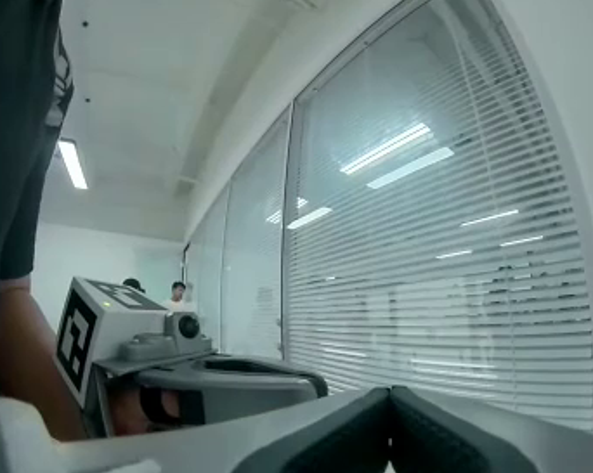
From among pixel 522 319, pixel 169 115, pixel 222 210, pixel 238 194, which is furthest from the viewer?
pixel 169 115

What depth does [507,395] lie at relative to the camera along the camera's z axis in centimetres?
35.7

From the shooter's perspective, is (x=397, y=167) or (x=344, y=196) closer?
(x=397, y=167)

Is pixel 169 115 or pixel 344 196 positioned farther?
pixel 169 115

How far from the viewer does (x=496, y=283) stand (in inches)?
17.03

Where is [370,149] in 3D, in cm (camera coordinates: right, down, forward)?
(25.0, -31.7, 89.9)

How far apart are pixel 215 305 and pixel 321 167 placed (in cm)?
184.2

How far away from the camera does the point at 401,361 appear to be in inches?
24.42

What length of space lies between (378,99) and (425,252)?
0.646m

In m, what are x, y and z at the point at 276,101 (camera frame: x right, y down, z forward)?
(-0.191, -1.011, 1.947)

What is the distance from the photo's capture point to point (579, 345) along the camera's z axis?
25.8cm

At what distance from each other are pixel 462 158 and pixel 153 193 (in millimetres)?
6278

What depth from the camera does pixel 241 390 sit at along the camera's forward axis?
0.127m

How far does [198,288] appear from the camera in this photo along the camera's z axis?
3451mm

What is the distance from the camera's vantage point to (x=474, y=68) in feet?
1.855

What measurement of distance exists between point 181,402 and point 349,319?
2.535ft

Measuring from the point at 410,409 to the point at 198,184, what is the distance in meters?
5.050

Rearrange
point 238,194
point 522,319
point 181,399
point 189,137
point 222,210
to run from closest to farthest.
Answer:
1. point 181,399
2. point 522,319
3. point 238,194
4. point 222,210
5. point 189,137

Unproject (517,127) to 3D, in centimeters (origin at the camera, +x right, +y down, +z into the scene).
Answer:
(48.5, -27.4, 43.9)

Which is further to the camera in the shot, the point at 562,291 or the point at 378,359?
the point at 378,359

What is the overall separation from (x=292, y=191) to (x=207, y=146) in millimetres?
3608

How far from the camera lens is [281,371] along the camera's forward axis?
0.151 metres

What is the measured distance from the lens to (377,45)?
1012 millimetres
